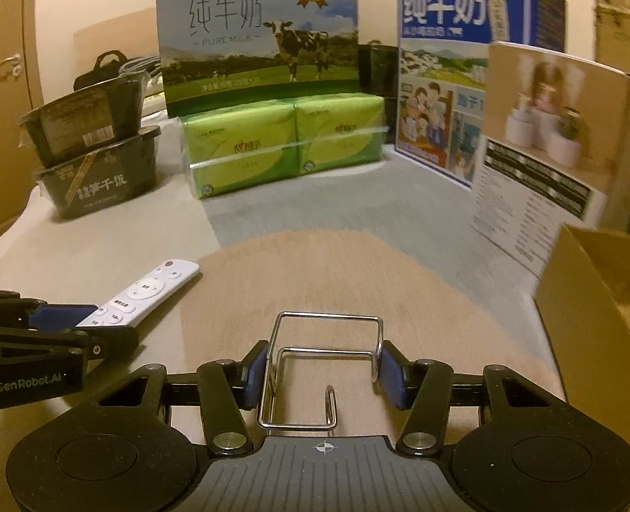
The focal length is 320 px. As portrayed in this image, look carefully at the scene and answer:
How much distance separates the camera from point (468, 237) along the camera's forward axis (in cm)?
27.6

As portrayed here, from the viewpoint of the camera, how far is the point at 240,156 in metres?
0.351

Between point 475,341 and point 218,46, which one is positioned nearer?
point 475,341

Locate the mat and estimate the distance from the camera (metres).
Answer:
(325, 273), 0.241 metres

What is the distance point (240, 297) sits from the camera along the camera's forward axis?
222mm

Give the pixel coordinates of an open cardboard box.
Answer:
[606,316]

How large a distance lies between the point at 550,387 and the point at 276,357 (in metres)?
0.167

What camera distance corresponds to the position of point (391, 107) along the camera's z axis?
0.463m

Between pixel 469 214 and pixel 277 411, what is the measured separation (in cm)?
25.2

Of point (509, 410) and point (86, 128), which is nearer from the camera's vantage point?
point (509, 410)

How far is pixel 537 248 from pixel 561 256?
0.203ft

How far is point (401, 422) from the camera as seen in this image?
5.55 inches

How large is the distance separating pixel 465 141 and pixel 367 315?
27.9cm

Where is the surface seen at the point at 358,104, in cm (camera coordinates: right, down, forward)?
(5.6, -19.7, 38.5)

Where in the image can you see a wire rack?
(325, 360)

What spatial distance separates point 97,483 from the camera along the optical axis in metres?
0.035

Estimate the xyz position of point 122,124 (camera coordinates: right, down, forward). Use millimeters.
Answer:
(-257, -179, 352)

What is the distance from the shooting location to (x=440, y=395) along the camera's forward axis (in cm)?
7.2

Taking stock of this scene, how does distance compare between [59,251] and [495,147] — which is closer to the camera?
[495,147]

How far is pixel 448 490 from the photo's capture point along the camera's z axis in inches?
1.59
